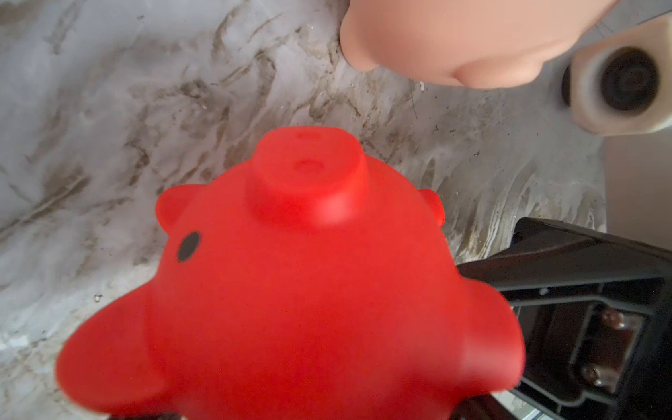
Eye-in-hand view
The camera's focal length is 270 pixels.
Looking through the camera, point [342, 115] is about 15.4 cm away.
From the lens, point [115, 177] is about 11.6 cm away.
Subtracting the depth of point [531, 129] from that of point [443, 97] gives -3.4 cm.
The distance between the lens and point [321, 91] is 14.7 cm.
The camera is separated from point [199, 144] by 12.8 cm.
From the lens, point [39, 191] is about 10.6 cm away.
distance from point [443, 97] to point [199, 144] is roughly 14.6 cm
